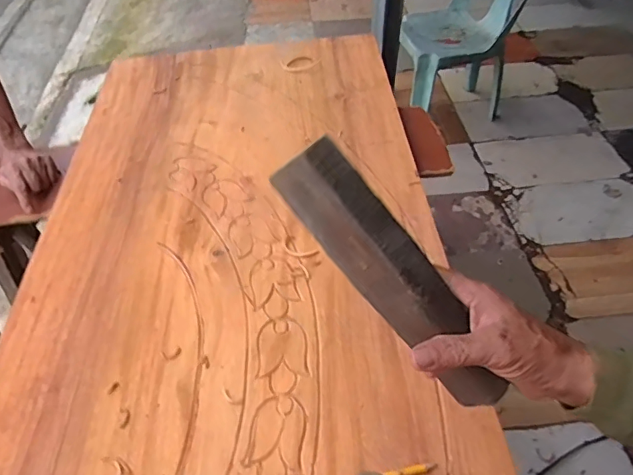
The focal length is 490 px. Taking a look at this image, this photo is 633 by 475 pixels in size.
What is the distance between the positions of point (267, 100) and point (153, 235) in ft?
1.18

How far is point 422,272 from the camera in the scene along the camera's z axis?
16.16 inches

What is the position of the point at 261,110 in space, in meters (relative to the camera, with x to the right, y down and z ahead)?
(-0.104, -0.239, 0.905)

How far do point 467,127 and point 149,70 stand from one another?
1824 millimetres

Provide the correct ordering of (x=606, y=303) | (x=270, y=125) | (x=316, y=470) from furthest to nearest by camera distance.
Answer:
1. (x=606, y=303)
2. (x=270, y=125)
3. (x=316, y=470)

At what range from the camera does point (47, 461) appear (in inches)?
21.40

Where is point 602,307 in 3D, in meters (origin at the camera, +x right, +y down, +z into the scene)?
(0.956, 0.228, 1.690)

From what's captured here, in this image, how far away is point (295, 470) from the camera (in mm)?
524

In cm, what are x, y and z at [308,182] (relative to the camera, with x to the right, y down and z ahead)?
(-0.7, -4.4, 38.8)

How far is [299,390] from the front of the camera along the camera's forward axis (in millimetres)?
575

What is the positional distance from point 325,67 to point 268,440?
72.2 cm

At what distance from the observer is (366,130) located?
850 millimetres

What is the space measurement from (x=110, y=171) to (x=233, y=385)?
1.467ft

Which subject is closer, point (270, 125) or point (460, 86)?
point (270, 125)

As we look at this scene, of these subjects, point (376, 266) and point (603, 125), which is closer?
point (376, 266)

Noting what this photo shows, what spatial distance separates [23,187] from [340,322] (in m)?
0.59

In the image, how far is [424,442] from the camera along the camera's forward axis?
533 millimetres

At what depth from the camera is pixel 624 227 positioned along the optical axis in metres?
1.89

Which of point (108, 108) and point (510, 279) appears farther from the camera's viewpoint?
point (510, 279)

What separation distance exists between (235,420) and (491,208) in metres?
1.65

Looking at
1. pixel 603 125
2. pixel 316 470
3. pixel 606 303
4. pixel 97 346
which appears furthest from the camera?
pixel 603 125

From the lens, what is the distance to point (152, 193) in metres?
0.79

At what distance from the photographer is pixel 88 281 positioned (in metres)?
0.69
